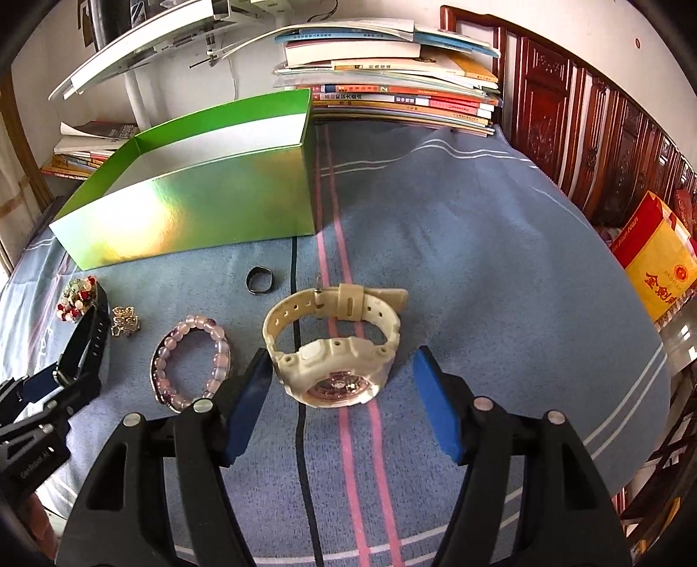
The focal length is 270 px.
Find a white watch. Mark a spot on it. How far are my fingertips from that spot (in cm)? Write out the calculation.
Where the fingertips would meet: pixel (346, 357), depth: about 12.9 cm
White watch: pixel (330, 373), depth: about 10.0 cm
Forward = object depth - fingertip depth = 10.0 - 12.9 = -2.9 cm
Right of the fingertips: about -0.7 cm
Down from the fingertips: about -0.2 cm
Straight-line distance = sqrt(forward^2 + right^2 + down^2) = sqrt((-2.9)^2 + (-0.7)^2 + (-0.2)^2) = 3.0 cm
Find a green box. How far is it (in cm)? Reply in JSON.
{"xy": [226, 174], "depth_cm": 14.4}
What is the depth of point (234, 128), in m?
0.28
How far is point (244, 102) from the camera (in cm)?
25.8
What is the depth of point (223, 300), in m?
0.16
